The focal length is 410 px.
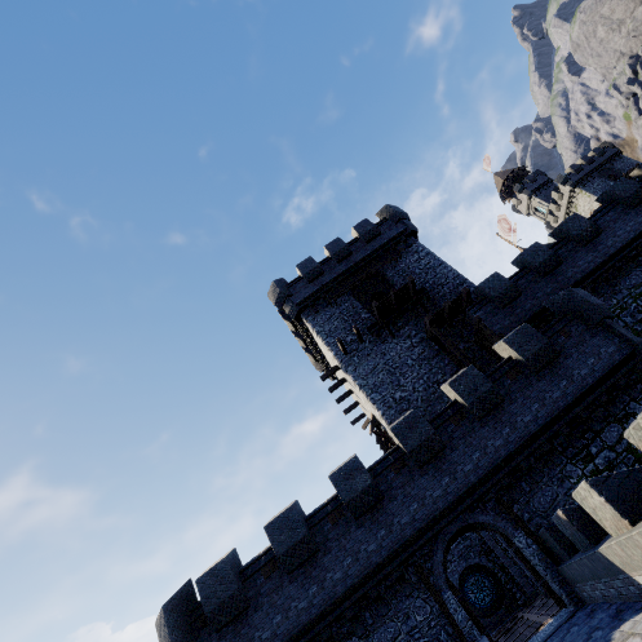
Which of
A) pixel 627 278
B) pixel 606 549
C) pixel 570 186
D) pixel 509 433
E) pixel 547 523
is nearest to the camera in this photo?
pixel 606 549

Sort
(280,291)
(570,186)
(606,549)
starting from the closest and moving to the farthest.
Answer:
(606,549)
(280,291)
(570,186)

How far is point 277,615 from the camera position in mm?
14702

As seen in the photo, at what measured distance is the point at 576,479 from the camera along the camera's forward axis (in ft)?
47.4

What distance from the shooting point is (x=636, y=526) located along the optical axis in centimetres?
703

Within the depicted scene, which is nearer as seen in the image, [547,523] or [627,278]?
[547,523]

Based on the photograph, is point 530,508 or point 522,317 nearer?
point 530,508

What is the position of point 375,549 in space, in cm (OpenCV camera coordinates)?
(199, 806, 1484)

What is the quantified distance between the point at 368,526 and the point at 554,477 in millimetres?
6945

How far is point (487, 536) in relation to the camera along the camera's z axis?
27195 mm

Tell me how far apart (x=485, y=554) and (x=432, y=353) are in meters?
16.2

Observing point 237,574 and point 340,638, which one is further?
point 237,574

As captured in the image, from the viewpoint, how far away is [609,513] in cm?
763

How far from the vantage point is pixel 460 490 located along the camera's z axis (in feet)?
49.2

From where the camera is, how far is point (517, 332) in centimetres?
1700

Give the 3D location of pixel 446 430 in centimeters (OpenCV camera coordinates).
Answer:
(502, 430, 1627)

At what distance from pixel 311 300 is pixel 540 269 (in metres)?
14.1

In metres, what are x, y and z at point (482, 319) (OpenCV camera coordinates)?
(8.61, -0.11, 21.45)

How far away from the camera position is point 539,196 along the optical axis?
7357cm

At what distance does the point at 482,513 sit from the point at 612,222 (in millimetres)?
17936

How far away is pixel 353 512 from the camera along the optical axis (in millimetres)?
15391

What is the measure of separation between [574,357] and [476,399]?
444 centimetres

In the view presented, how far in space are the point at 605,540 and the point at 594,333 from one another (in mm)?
10076
